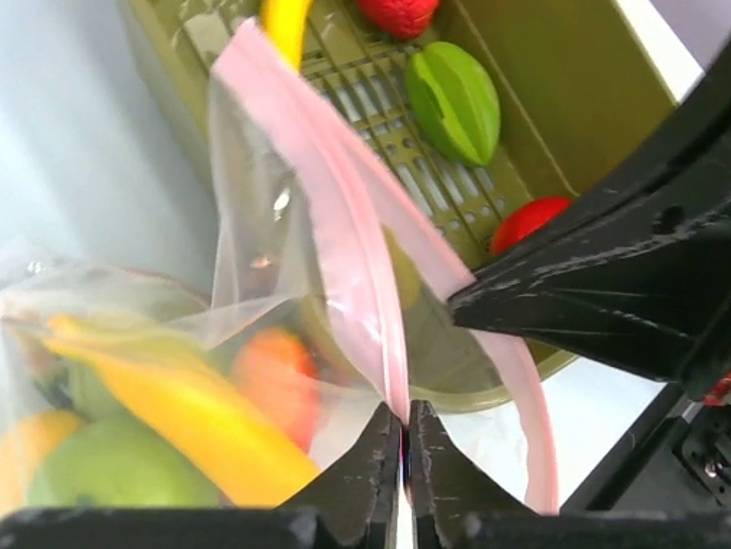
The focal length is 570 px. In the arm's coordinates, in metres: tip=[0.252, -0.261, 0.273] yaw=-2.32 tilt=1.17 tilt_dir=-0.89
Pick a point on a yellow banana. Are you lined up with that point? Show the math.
Yellow banana: pixel (156, 376)
Spot straight below the gripper: (292, 469)
Gap right in the picture: about -0.079 m
Gap up in the picture: about 0.036 m
Picture right, in the arm's axes = (cos(yaw), sin(yaw)) = (cos(-2.32), sin(-2.32)) = (-0.681, -0.732)
Picture up, in the arm's axes = (-sin(yaw), cos(yaw)) = (0.732, -0.681)
Move = gap right * picture right + gap up * picture up = -0.079 * (-0.681, -0.732) + 0.036 * (0.732, -0.681) = (0.080, 0.033) m
Target = tip + move = (0.252, -0.261) + (0.080, 0.033) = (0.332, -0.228) m
Distance to move = sqrt(0.080^2 + 0.033^2) = 0.087 m
Lined up (within 0.02 m)? 0.087 >= 0.02, so no
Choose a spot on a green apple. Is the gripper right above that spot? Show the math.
Green apple: pixel (111, 463)
Spot straight below the gripper: (292, 469)
Gap right in the picture: about -0.096 m
Gap up in the picture: about -0.004 m
Picture right, in the arm's axes = (cos(yaw), sin(yaw)) = (cos(-2.32), sin(-2.32)) = (-0.681, -0.732)
Picture up, in the arm's axes = (-sin(yaw), cos(yaw)) = (0.732, -0.681)
Move = gap right * picture right + gap up * picture up = -0.096 * (-0.681, -0.732) + (-0.004) * (0.732, -0.681) = (0.062, 0.073) m
Target = tip + move = (0.252, -0.261) + (0.062, 0.073) = (0.314, -0.188) m
Distance to move = sqrt(0.062^2 + 0.073^2) = 0.096 m
Lined up (within 0.02 m)? 0.096 >= 0.02, so no
